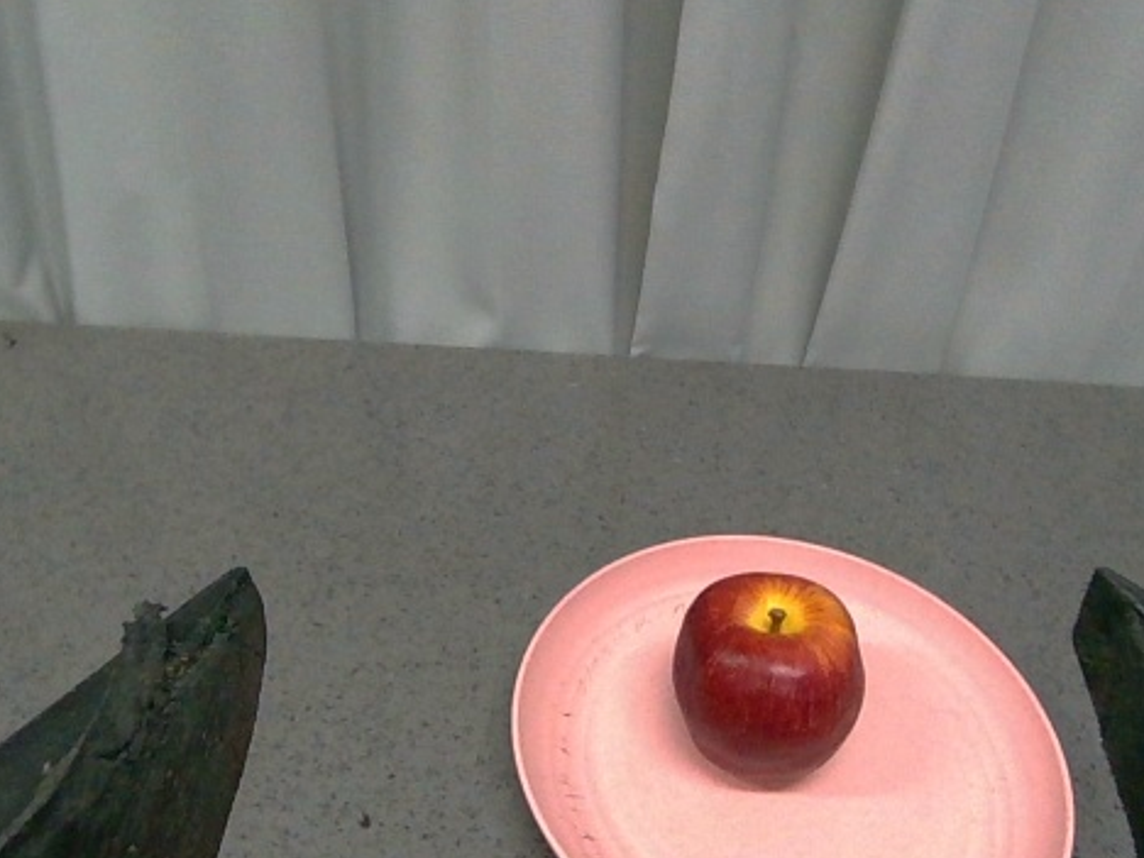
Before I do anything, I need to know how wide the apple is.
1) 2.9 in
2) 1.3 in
1
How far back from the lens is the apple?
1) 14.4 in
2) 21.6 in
1
